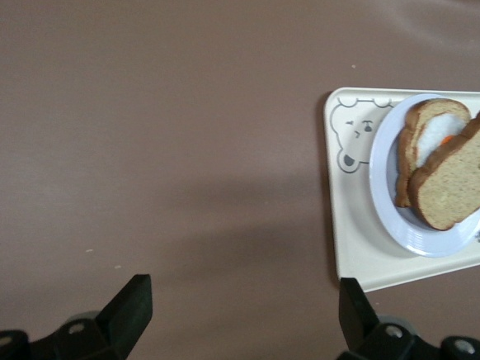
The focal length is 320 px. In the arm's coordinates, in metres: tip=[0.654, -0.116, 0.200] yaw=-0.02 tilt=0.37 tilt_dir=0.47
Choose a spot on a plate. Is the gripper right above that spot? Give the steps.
Plate: pixel (407, 229)
Spot straight below the gripper: (198, 245)
Error right in the image ≈ 0.279 m
Error up in the image ≈ 0.005 m
Image right, in the arm's axes = (cos(yaw), sin(yaw)) = (cos(-0.02), sin(-0.02)) = (1.000, -0.020)
Image up, in the arm's axes = (-sin(yaw), cos(yaw)) = (0.020, 1.000)
Move = error right × image right + error up × image up = 0.279 × (1.000, -0.020) + 0.005 × (0.020, 1.000) = (0.279, -0.001) m
Target = tip + move = (0.654, -0.116) + (0.279, -0.001) = (0.933, -0.117) m
Length of the move = √(0.279² + (-0.001)²) = 0.279 m
Lined up (within 0.02 m)? 0.279 ≥ 0.02, so no
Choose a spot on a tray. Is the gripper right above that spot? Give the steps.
Tray: pixel (369, 256)
Spot straight below the gripper: (198, 245)
Error right in the image ≈ 0.227 m
Error up in the image ≈ -0.029 m
Image right, in the arm's axes = (cos(yaw), sin(yaw)) = (cos(-0.02), sin(-0.02)) = (1.000, -0.020)
Image up, in the arm's axes = (-sin(yaw), cos(yaw)) = (0.020, 1.000)
Move = error right × image right + error up × image up = 0.227 × (1.000, -0.020) + (-0.029) × (0.020, 1.000) = (0.226, -0.034) m
Target = tip + move = (0.654, -0.116) + (0.226, -0.034) = (0.880, -0.150) m
Length of the move = √(0.226² + (-0.034)²) = 0.229 m
Lined up (within 0.02 m)? 0.229 ≥ 0.02, so no
